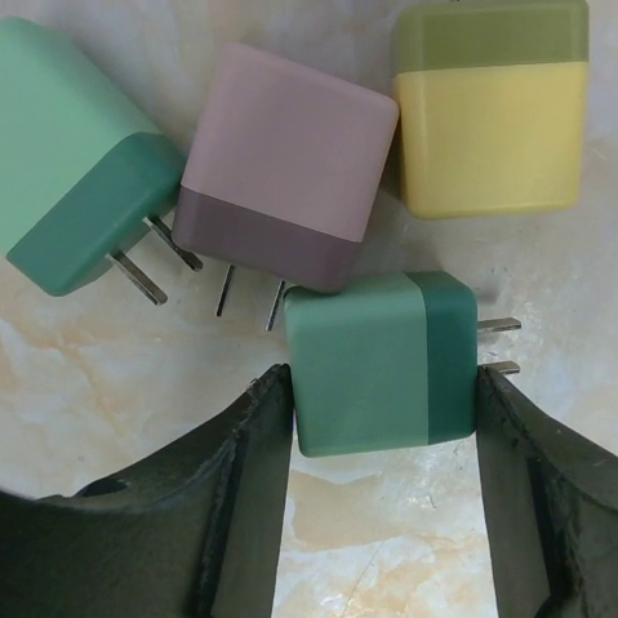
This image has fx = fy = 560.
Question: For a 2 centimetres opening, is the green plug adapter at <382, 338> narrow enough?
Answer: no

